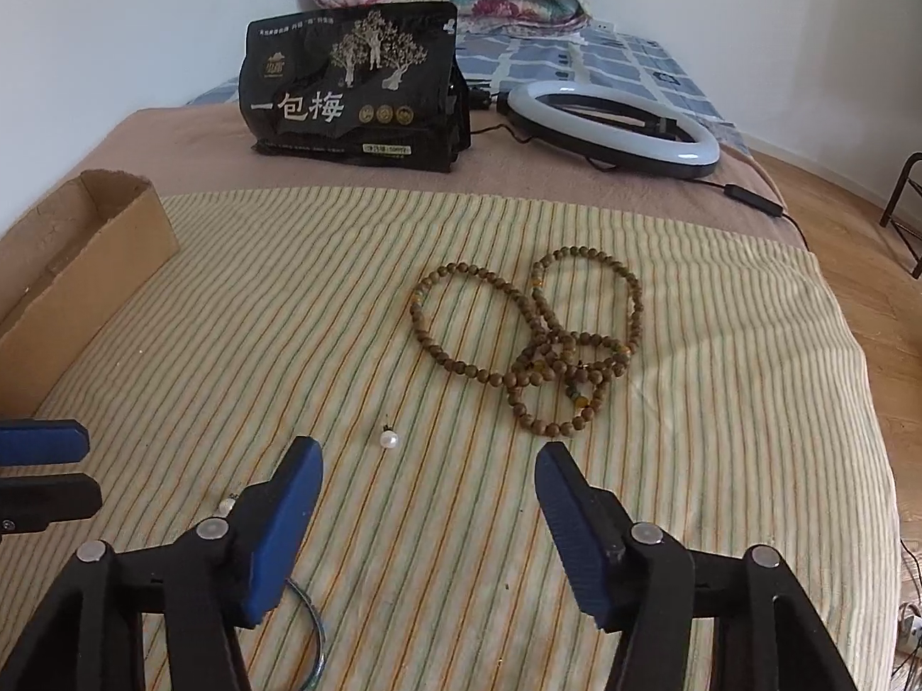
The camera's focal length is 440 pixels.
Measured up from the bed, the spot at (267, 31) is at 0.128 m.
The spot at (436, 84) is 0.074 m above the bed.
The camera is 0.182 m above the bed.
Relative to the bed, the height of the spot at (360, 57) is 0.094 m.
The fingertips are 0.061 m off the bed.
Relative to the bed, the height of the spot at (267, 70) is 0.086 m.
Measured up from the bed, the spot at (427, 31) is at 0.118 m.
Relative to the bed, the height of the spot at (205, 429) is 0.000 m.
